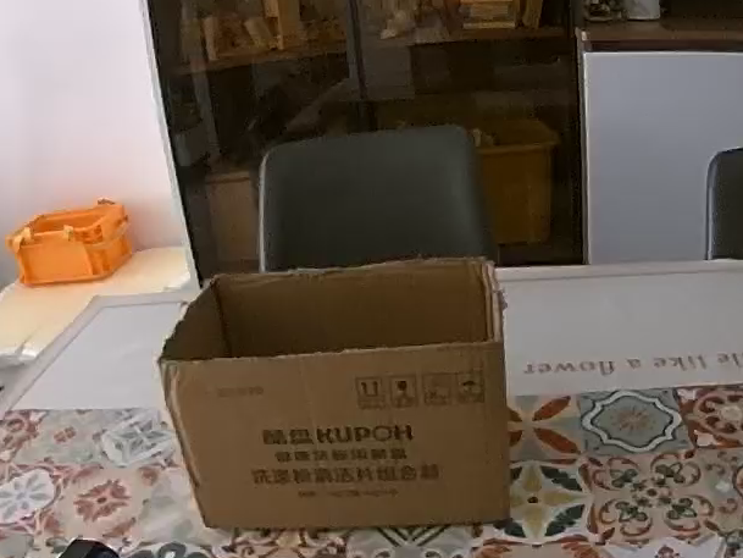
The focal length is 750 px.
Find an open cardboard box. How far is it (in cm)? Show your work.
Location: (347, 427)
Endpoints: (164, 405), (505, 377)
Apparent size = √((505 − 164)² + (405 − 377)²) = 342 px
Real size ≈ 23.2 cm
Depth = focal length × real size / apparent size = 750 × 23.2 / 342 = 50.9 cm
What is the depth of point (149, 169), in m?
1.859
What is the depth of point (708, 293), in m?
0.851
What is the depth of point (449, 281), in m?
0.609
